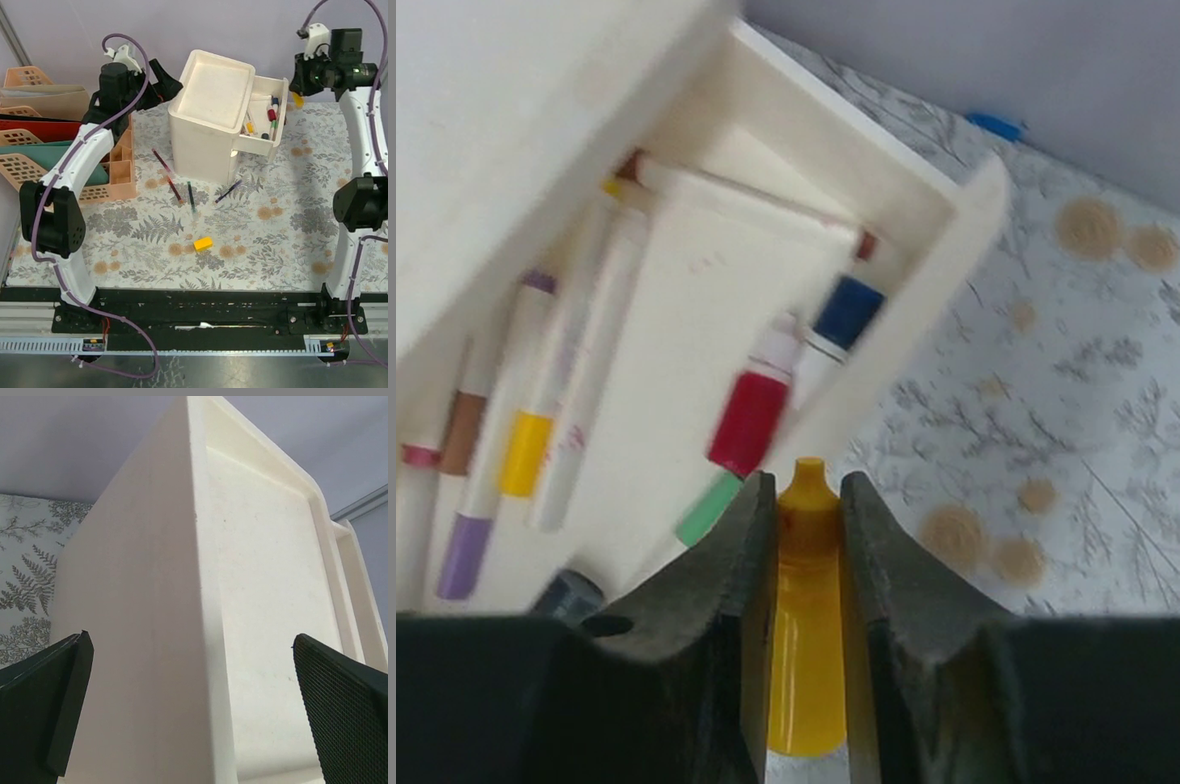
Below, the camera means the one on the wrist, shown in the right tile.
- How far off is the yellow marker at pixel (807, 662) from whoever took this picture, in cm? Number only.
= 14.5
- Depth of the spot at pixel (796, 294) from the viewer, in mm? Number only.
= 279
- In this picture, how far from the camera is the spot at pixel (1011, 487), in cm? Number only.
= 42.2
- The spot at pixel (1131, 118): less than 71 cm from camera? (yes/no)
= yes
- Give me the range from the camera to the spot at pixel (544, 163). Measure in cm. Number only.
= 19.8
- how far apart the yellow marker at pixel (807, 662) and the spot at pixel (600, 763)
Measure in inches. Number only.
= 4.4
